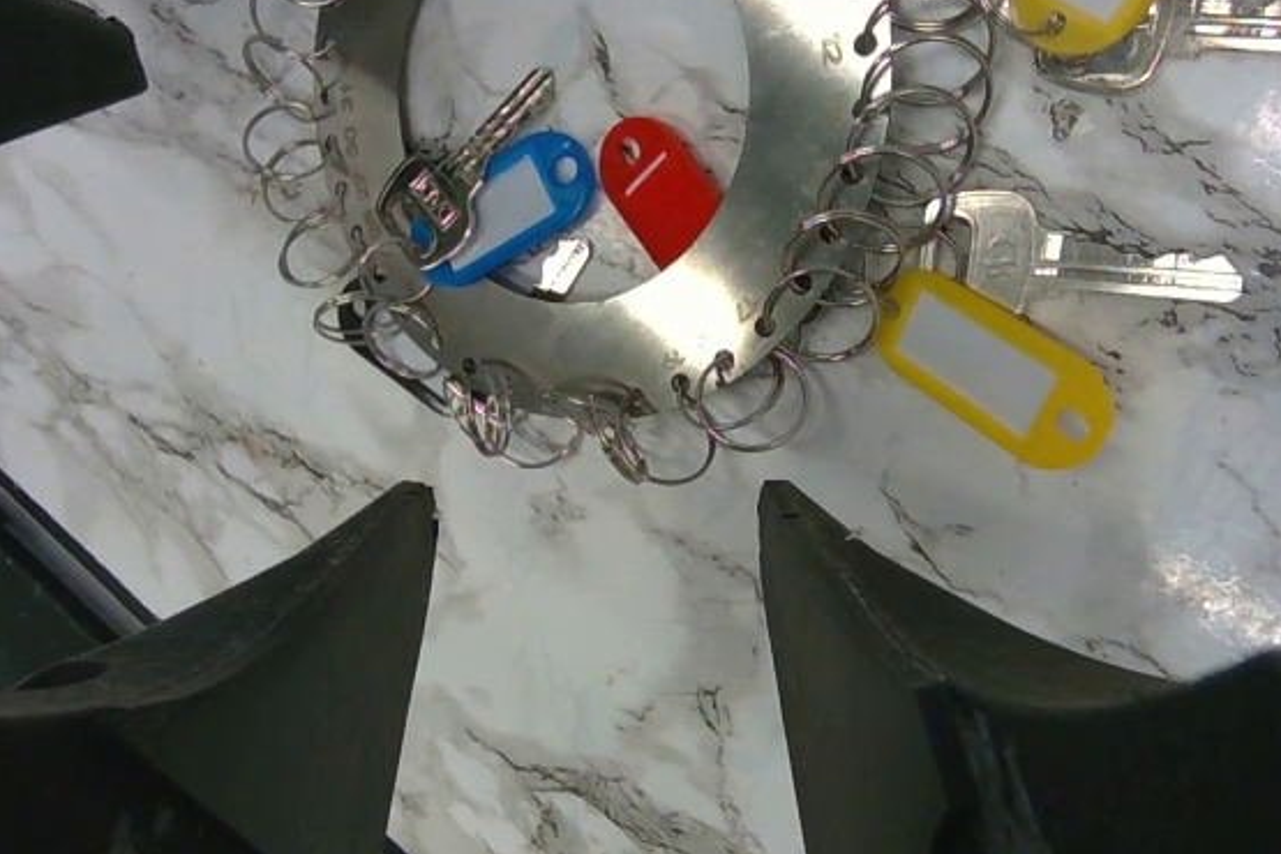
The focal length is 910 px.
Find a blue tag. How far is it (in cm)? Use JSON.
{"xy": [538, 190], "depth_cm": 20.2}
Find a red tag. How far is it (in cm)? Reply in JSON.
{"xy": [661, 190], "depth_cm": 18.9}
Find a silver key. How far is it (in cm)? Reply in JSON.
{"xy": [430, 192], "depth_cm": 21.1}
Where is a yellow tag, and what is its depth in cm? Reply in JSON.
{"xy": [984, 363], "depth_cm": 16.4}
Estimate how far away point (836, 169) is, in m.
0.17
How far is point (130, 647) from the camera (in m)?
0.08
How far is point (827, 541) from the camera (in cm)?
11.1
